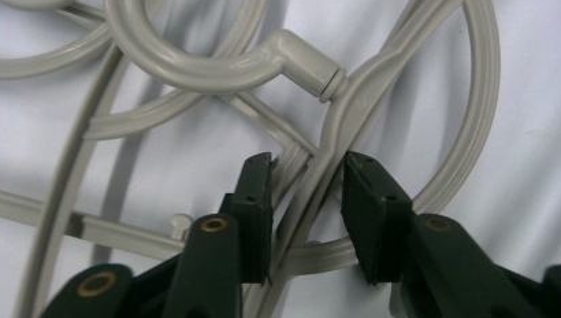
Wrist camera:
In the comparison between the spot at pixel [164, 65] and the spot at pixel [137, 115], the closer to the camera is the spot at pixel [164, 65].
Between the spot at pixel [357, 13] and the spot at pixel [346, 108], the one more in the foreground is the spot at pixel [346, 108].
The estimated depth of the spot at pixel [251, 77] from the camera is 88 millimeters.
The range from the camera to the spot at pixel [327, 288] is 130 millimeters.
